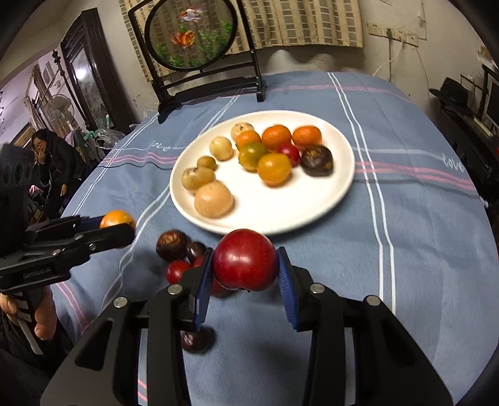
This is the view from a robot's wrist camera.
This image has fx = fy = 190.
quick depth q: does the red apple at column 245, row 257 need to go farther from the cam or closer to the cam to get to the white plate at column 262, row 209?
farther
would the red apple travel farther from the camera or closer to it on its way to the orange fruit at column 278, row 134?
farther
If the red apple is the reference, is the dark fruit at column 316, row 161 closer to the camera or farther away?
farther
